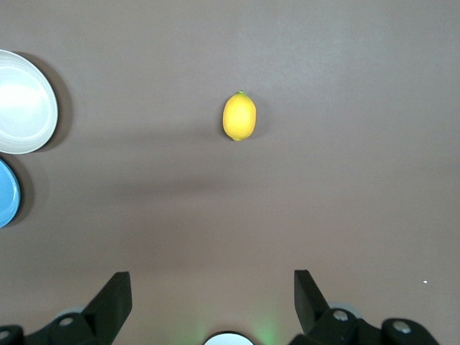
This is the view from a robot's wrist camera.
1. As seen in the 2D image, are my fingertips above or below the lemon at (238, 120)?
below
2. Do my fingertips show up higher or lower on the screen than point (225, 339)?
higher
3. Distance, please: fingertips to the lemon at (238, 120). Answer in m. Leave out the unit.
0.379
